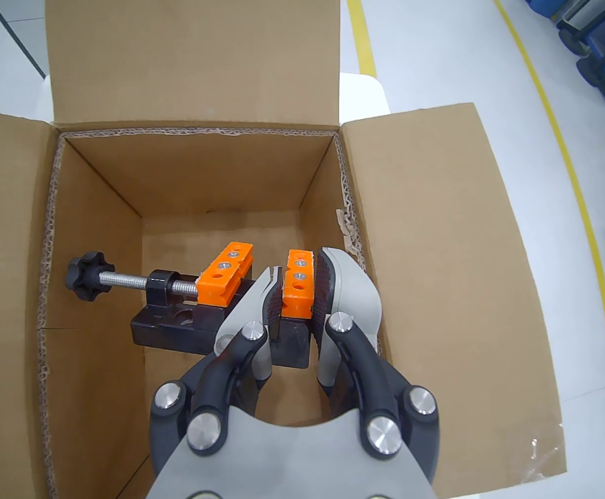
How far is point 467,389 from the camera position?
0.17 metres

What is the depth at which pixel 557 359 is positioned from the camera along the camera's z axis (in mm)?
1144

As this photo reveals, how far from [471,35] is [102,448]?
8.463ft

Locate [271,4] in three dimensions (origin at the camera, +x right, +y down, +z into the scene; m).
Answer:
(-0.025, -0.198, 0.187)

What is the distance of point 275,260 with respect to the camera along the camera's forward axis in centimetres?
33.2

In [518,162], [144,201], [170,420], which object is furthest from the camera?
[518,162]

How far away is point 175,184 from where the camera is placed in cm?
25.8

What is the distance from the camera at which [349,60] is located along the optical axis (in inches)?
51.69

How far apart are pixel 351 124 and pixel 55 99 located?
0.24m

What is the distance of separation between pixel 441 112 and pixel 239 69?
183 mm

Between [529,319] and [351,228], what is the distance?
0.493ft

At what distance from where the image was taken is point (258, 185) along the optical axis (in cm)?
28.8

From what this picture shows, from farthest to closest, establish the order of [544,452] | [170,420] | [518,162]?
1. [518,162]
2. [544,452]
3. [170,420]

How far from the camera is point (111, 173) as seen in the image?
0.714 ft

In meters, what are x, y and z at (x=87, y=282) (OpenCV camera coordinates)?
(-0.146, 0.023, 0.154)

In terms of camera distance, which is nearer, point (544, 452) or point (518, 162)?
point (544, 452)

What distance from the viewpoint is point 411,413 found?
68 mm

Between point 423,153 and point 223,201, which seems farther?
point 223,201

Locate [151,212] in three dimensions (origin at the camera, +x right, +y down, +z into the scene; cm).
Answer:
(-19.4, -4.3, 30.0)

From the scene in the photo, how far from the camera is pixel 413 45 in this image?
1.45m

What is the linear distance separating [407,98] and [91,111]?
5.075ft

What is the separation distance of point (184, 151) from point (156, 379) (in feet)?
0.84
